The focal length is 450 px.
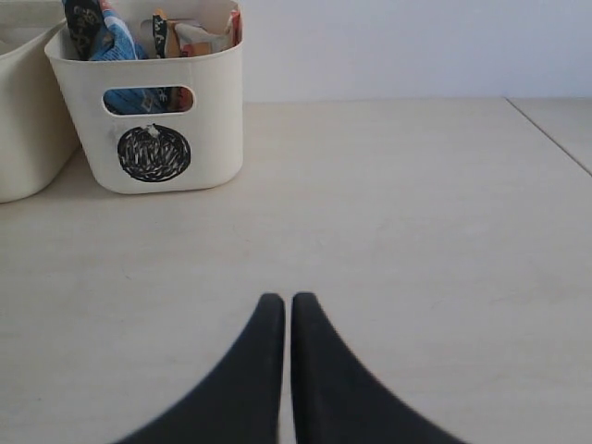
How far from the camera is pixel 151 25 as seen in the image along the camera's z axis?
57.9 centimetres

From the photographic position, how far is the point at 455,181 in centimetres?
49.5

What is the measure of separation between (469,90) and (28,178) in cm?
58.2

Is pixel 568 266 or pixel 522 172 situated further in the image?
pixel 522 172

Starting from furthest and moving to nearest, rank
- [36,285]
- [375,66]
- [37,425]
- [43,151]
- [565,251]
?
[375,66]
[43,151]
[565,251]
[36,285]
[37,425]

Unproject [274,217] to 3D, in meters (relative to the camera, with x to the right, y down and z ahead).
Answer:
(-0.020, 0.014, 0.442)

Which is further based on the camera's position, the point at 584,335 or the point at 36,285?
the point at 36,285

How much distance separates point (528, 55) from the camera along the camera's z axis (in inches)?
25.45

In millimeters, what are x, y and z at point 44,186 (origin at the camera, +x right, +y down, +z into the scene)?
(-260, -18, 478)

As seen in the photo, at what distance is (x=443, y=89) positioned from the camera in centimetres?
67.1

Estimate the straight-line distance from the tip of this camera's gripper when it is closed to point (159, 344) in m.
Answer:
0.23

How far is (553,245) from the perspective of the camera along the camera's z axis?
0.41m

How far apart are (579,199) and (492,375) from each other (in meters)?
0.26

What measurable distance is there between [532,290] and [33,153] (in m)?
0.47

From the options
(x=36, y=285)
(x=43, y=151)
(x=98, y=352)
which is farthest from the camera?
(x=43, y=151)

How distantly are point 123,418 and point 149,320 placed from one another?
0.245 ft

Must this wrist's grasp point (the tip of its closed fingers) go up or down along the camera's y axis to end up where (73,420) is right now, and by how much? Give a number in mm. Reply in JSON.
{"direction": "down", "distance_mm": 98}

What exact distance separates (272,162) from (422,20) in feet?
0.94

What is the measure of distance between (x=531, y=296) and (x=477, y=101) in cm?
39.5

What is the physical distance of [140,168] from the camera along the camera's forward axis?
44.7 cm

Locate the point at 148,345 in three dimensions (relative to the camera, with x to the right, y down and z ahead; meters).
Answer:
(-0.102, 0.099, 0.321)

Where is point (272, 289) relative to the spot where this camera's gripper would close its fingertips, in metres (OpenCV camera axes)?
(-0.017, 0.037, 0.243)

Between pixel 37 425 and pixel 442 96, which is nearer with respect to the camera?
pixel 37 425

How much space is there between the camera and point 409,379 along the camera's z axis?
11.78 inches

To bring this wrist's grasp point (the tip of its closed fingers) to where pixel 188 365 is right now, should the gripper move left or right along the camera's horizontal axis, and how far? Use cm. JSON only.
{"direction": "left", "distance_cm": 7.1}

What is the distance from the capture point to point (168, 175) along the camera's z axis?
455mm

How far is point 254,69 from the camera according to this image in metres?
0.64
